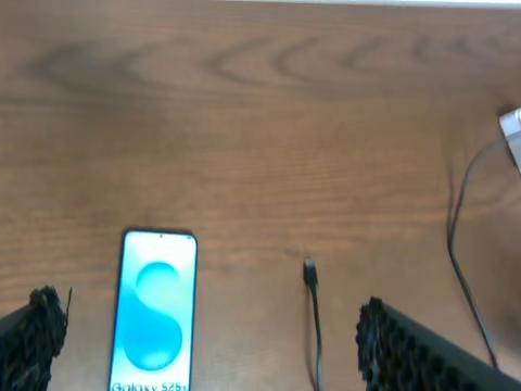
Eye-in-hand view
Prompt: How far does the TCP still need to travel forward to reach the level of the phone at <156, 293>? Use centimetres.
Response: 19.4 cm ahead.

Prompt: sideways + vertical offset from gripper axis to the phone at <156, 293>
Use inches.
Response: It's 2.1 in left and 6.4 in down in the gripper's frame.

